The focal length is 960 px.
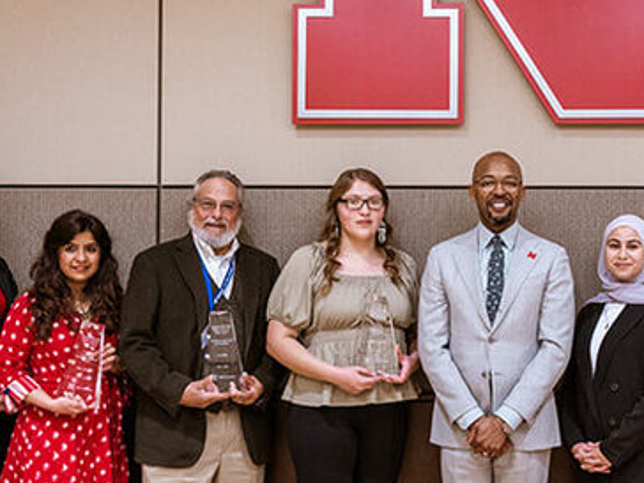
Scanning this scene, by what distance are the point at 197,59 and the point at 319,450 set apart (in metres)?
1.67

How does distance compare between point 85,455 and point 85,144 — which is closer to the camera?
point 85,455

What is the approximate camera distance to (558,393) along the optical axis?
10.8 ft

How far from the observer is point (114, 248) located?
4.04 meters

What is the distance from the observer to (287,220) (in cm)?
390

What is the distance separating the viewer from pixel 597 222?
3681mm

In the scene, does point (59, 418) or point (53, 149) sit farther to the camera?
point (53, 149)

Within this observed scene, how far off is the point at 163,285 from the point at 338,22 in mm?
1256

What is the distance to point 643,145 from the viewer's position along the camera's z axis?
3667mm

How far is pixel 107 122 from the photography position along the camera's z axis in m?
4.08

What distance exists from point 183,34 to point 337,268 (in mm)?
1265

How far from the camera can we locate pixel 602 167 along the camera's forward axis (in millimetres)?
3690

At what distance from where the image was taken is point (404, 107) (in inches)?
150

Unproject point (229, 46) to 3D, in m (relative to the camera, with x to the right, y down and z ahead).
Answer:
(-0.36, -0.78, 3.99)

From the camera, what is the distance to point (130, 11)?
13.4ft

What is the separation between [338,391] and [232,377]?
36 cm

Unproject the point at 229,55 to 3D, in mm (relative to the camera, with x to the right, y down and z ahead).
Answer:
(-360, -748, 3988)

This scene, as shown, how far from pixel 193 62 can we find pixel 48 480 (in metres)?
1.68

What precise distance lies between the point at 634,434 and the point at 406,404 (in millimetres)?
836

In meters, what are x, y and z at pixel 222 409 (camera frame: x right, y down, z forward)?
(-0.33, 0.58, 3.45)

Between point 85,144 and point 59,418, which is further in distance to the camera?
point 85,144
